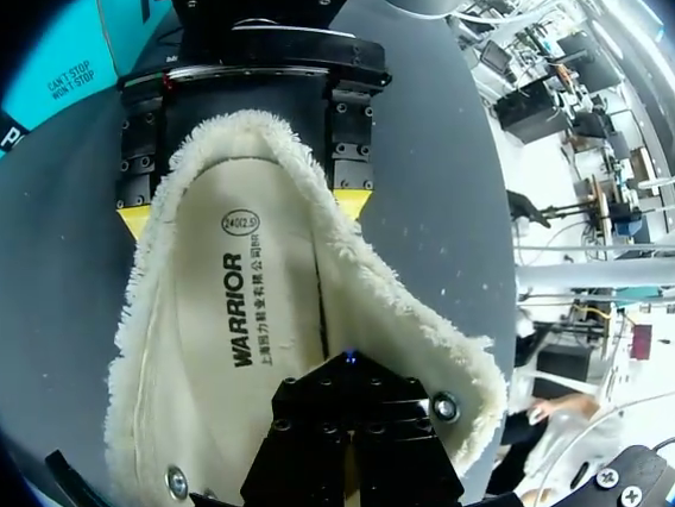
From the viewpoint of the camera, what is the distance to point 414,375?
78 mm

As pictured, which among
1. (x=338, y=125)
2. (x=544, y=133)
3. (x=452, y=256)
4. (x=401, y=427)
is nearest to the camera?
(x=401, y=427)

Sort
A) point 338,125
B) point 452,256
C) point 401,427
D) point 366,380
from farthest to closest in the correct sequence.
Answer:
point 452,256 > point 338,125 > point 366,380 > point 401,427

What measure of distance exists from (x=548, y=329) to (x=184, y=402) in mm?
1166

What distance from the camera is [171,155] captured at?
111 mm

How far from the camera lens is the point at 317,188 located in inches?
3.68

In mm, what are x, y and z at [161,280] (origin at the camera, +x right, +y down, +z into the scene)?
(-69, 9, 80)

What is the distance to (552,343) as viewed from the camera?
139.0 centimetres

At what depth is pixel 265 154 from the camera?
100 mm

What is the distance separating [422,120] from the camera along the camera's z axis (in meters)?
0.186

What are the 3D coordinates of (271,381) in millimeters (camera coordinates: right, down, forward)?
(-30, 57, 100)

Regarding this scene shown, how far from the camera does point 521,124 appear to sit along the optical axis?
1.416 metres

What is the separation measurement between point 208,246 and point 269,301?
3.5 cm

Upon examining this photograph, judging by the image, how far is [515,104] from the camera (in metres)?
1.327

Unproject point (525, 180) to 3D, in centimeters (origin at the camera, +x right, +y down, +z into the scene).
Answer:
(162.6, -67.0, 167.3)

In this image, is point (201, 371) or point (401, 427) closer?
point (401, 427)

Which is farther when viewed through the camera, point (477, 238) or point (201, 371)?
point (477, 238)

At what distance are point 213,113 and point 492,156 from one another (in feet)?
0.889

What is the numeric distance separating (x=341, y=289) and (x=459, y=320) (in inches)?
5.11

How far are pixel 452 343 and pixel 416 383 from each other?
0.071 ft

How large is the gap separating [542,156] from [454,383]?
10.219ft

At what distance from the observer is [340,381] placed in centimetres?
8.2
